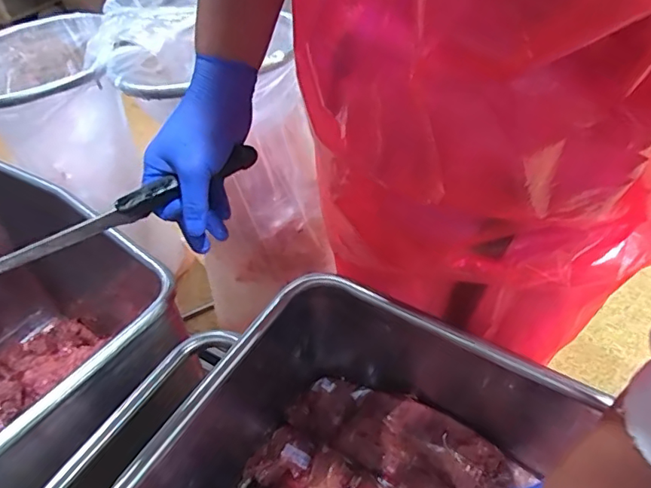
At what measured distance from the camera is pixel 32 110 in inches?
34.41

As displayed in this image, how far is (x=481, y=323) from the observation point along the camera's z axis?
58.4 centimetres

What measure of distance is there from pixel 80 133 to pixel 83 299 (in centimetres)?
43.8

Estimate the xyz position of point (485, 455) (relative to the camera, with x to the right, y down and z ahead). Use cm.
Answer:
(20.2, 26.8, 63.5)

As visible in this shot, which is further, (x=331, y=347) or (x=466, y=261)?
(x=331, y=347)

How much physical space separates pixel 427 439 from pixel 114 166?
81.3 cm

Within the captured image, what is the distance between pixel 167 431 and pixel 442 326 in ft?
0.992

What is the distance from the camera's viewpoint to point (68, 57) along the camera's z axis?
1097mm

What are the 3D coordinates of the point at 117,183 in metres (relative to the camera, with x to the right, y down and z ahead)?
(-0.436, -0.125, 1.096)

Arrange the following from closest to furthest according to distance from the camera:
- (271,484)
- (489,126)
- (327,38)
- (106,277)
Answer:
1. (489,126)
2. (327,38)
3. (271,484)
4. (106,277)

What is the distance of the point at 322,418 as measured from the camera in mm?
721

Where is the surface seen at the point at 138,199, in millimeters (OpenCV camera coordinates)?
(-164, -39, 457)

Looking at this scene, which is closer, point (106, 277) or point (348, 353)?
point (348, 353)

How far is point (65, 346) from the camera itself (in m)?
1.075

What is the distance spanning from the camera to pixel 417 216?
1.614 ft

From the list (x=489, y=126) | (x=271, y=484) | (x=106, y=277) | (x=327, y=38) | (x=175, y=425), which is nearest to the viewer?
(x=489, y=126)

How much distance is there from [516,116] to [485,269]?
0.268 meters

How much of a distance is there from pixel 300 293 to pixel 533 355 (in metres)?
0.275

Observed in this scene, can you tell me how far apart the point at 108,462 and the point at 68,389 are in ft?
0.301

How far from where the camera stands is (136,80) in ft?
2.978

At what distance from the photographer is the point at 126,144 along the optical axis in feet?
3.343

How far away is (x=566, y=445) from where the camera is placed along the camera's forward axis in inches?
24.64
